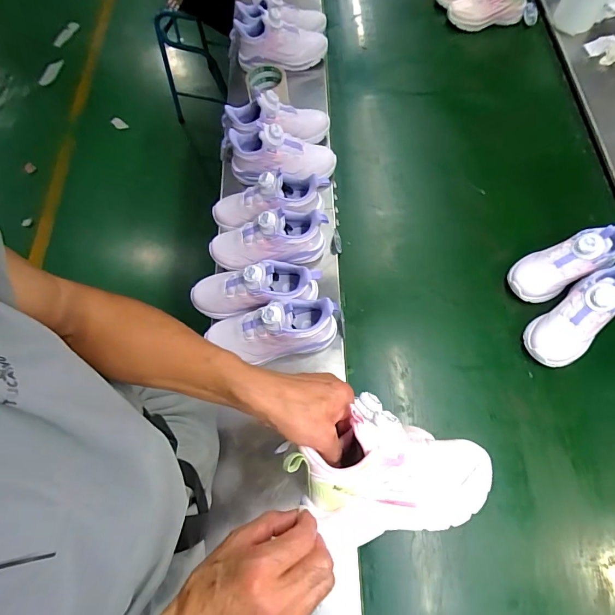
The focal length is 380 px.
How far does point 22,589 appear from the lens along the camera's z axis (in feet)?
0.71

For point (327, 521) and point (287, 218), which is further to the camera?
point (287, 218)

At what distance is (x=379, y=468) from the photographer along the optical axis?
0.35 meters

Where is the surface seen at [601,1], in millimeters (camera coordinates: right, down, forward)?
(628, -653, 821)

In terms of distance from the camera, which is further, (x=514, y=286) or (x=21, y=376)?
(x=514, y=286)

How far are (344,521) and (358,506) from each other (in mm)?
21

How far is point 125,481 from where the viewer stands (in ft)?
0.99

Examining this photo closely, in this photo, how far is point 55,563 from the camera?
0.24 meters

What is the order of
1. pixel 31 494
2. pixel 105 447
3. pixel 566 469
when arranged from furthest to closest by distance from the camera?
pixel 566 469
pixel 105 447
pixel 31 494

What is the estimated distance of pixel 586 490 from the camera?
23.34 inches

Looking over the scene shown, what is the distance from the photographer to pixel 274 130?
742 mm

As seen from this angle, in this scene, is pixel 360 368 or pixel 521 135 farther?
pixel 521 135

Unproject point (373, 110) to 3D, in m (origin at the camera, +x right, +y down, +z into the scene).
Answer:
(0.168, -0.499, 0.973)

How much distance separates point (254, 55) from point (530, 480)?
3.560 ft

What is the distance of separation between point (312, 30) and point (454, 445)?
102.5cm

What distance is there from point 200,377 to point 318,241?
0.42 meters

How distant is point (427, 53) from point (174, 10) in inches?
50.54

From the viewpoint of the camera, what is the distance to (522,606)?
1.775ft

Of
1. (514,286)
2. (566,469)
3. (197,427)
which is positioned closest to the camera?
(197,427)

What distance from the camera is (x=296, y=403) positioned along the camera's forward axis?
354 millimetres

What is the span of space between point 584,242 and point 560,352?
0.19 metres

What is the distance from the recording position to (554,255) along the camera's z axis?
672mm

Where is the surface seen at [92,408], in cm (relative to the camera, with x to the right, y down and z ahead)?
(-15.8, 7.4, 28.2)
